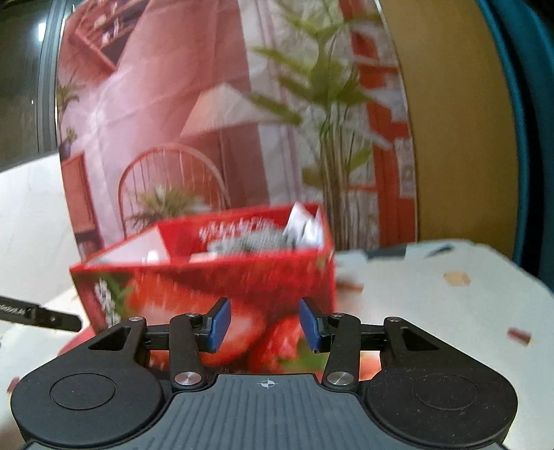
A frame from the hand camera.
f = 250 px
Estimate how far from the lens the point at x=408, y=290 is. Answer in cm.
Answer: Its depth is about 33.1 cm.
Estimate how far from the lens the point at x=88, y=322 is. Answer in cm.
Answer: Its depth is about 36.5 cm.
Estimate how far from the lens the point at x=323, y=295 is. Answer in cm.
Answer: Its depth is about 19.7 cm.
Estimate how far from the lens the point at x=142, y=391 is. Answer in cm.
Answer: Its depth is about 4.8 cm.
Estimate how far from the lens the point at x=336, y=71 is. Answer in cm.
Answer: Its depth is about 51.7 cm.
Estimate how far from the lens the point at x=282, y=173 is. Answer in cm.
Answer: Its depth is about 63.4 cm.
